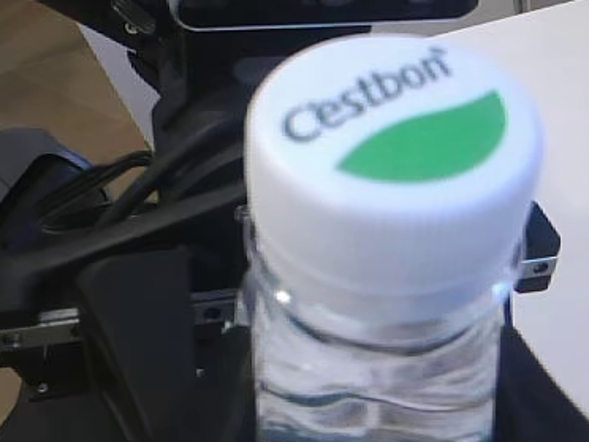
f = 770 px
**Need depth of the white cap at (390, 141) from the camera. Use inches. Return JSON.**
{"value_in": 3.4}

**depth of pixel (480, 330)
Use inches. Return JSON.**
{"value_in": 3.8}

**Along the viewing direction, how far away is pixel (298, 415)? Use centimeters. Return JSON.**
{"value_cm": 9.8}

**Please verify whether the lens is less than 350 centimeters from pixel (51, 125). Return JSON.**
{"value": true}

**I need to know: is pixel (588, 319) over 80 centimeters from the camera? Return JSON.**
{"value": false}

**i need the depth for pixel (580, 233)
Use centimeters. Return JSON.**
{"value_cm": 58.4}

